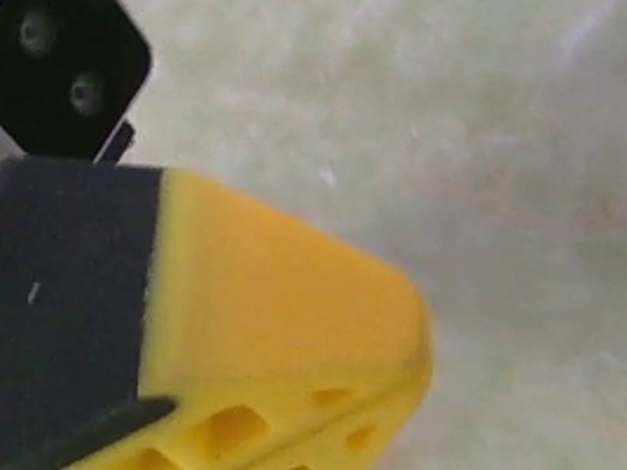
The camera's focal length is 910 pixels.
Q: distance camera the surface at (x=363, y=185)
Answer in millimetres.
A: 423mm.
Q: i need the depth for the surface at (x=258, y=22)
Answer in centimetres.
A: 52.2cm.
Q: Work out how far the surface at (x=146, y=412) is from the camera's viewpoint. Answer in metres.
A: 0.105m.
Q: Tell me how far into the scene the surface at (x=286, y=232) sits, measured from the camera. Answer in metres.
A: 0.121m.
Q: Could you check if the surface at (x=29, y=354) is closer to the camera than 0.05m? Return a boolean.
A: False
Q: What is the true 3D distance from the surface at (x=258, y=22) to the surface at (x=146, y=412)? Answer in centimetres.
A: 44.1cm.
